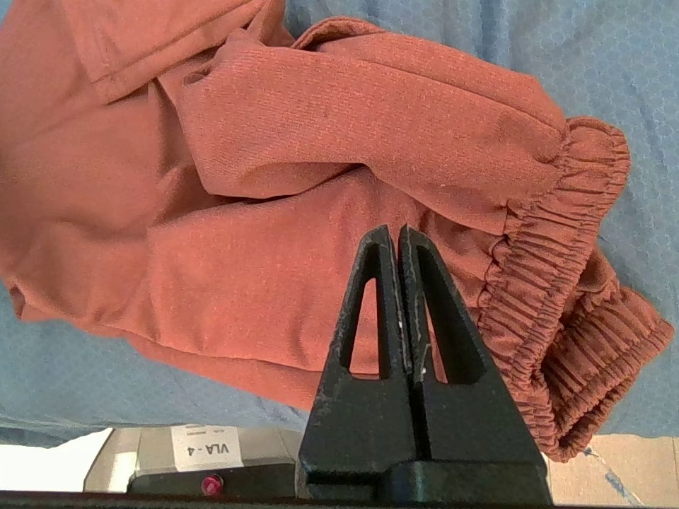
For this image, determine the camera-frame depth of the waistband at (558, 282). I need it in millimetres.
199 millimetres

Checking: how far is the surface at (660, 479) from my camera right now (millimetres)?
694 millimetres

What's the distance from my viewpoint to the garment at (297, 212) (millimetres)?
241 millimetres

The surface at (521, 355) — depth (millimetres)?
202 millimetres

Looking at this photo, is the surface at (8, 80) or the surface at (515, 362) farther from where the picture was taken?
the surface at (8, 80)

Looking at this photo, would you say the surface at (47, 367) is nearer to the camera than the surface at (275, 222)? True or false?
false

